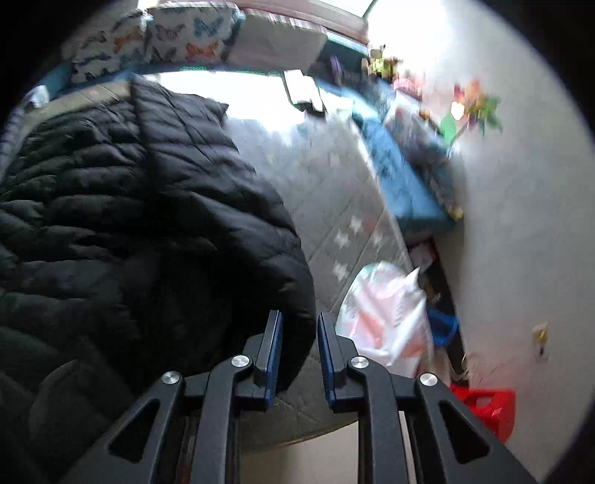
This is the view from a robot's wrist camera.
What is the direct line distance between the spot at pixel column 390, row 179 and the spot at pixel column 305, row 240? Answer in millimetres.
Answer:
684 millimetres
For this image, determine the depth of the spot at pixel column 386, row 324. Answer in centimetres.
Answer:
35.2 centimetres
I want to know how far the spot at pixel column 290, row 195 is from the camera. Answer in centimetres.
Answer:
44.7 centimetres
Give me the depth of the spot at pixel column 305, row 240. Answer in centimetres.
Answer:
42.4 centimetres
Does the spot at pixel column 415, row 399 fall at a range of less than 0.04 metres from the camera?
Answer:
No
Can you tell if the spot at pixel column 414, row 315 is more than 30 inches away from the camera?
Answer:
No
